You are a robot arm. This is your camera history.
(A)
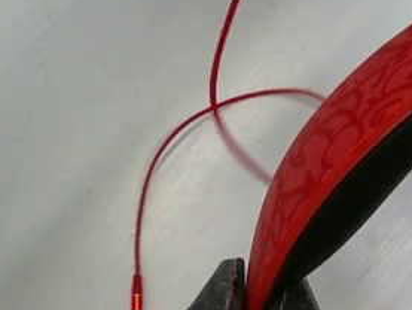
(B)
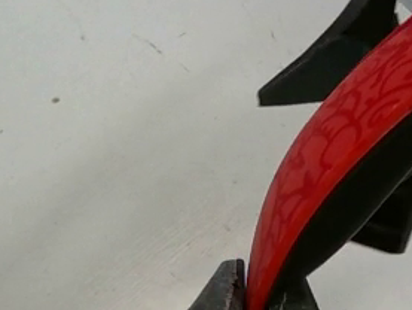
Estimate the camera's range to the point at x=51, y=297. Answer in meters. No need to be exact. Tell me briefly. 0.49 meters from the camera.
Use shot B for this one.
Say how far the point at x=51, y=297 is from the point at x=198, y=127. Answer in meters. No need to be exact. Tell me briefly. ~0.21 meters
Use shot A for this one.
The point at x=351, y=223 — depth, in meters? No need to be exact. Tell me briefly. Around 0.10 meters.
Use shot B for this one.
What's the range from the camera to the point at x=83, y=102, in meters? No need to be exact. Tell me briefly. Maybe 0.57 meters.
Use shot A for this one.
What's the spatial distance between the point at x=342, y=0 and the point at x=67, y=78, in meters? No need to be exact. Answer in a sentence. My estimate is 0.20 meters.
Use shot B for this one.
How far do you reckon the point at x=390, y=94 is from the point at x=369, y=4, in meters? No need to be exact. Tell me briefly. ~0.23 meters
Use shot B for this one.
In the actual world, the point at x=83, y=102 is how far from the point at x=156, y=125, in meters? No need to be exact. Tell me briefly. Somewhere around 0.07 meters.
